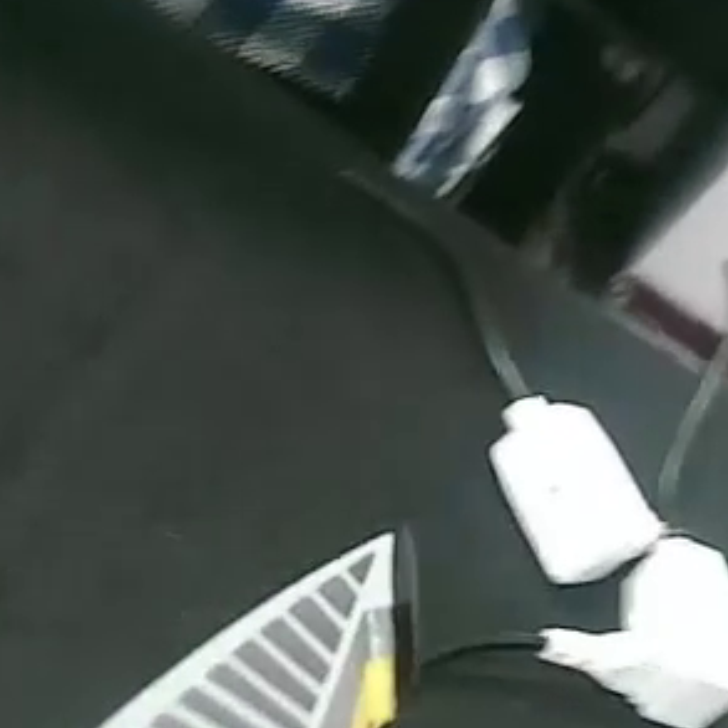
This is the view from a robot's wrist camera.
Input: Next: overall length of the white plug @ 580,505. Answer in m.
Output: About 0.060 metres, I think.
